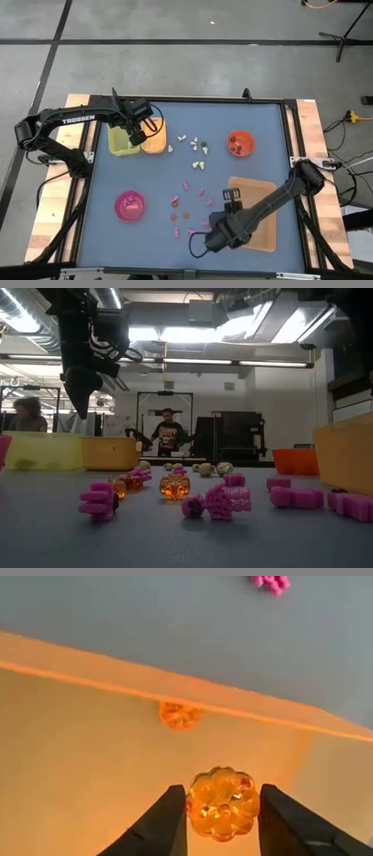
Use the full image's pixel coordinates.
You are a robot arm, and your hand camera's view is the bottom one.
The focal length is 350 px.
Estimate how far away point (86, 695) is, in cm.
17.9
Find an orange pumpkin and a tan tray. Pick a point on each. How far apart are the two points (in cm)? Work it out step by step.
Orange pumpkin: at (223, 802), depth ≈ 10.0 cm
Tan tray: at (10, 758), depth ≈ 18.1 cm
Difference across the image ≈ 10.4 cm
Depth difference = 18.1 - 10.0 = 8.1 cm
Straight-line distance = √(difference across the image² + depth difference²) = √(10.4² + 8.1²) = 13.2 cm
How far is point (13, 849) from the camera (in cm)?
20.6
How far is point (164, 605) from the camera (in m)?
0.172
